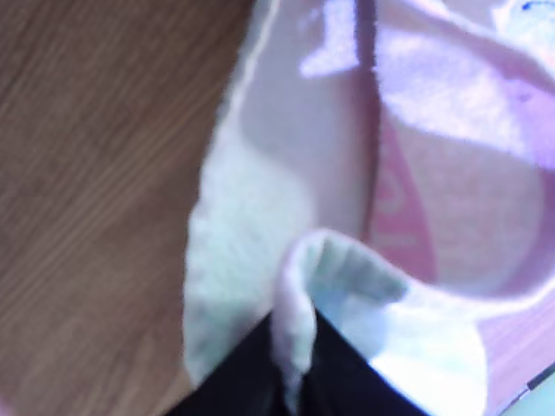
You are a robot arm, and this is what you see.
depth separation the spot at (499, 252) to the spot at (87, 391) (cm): 6.9
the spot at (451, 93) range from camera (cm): 14.5
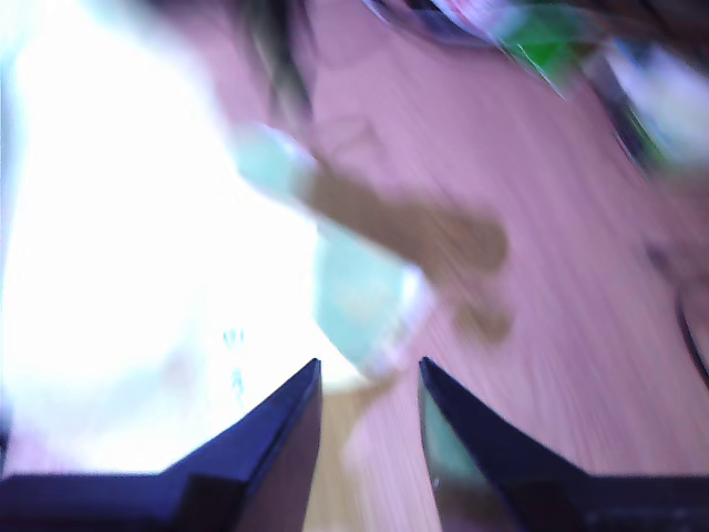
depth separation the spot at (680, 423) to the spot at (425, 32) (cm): 24.4
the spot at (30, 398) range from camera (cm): 27.1
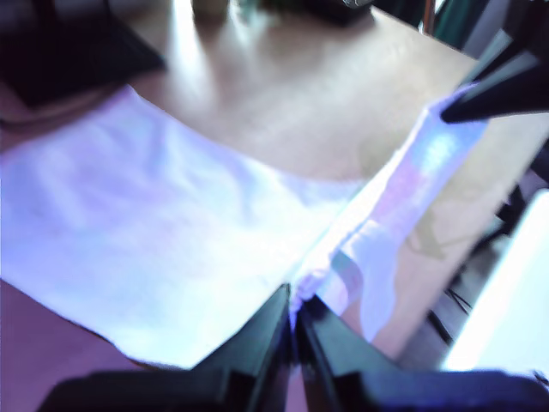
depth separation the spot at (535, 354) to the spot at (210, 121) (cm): 14.5
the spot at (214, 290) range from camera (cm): 33.3
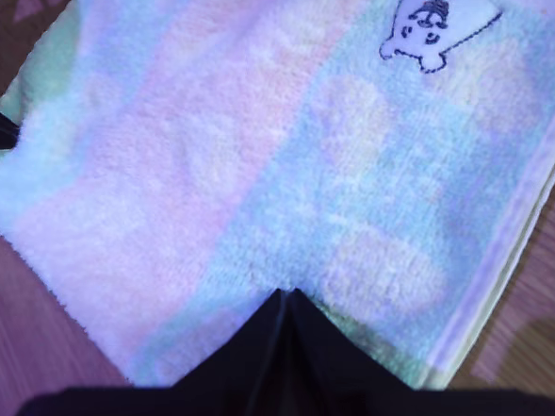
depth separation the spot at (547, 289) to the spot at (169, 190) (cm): 5.0
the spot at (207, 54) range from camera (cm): 17.3
